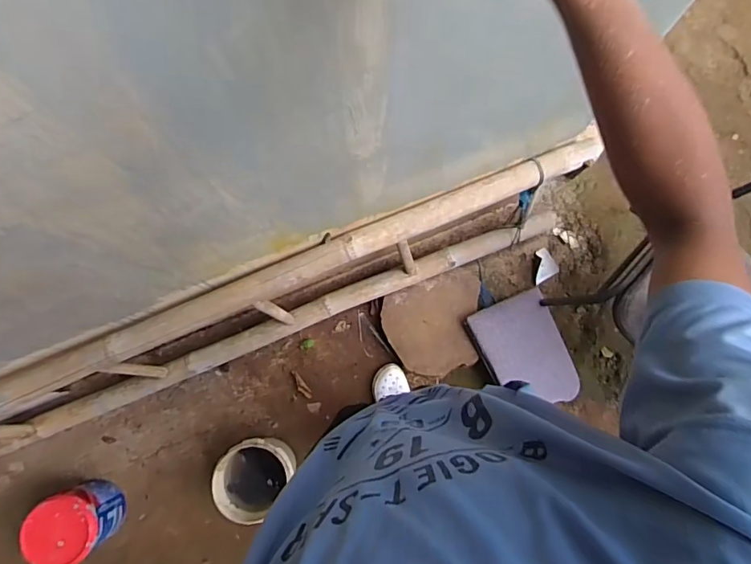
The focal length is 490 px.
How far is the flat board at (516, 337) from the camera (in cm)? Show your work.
Edges: (507, 298), (555, 403)
Physical size: about 37.1 cm
Size in the image = sqrt((555 - 507)^2 + (403 - 298)^2) = 115 px
Distance = focal length * physical size / size in the image = 490 * 37.1 / 115 = 158.1 cm
